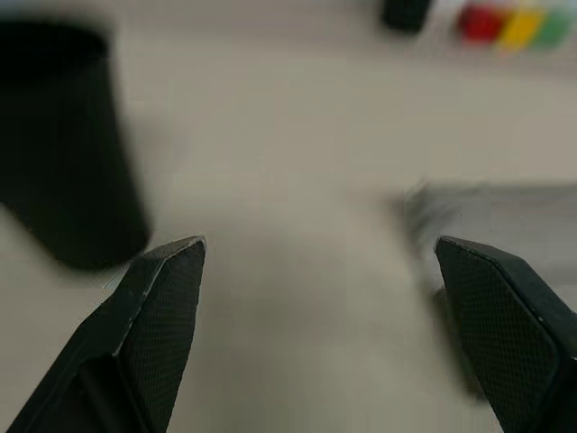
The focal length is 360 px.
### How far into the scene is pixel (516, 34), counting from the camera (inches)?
That's 18.2in.

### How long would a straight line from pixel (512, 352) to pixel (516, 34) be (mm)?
Looks like 539mm.

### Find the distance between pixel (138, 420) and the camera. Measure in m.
0.063m from the camera.

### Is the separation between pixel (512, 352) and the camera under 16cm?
Yes.

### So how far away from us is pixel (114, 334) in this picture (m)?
Roughly 0.059m.

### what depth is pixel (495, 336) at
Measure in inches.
The camera is 2.8in from pixel (495, 336).

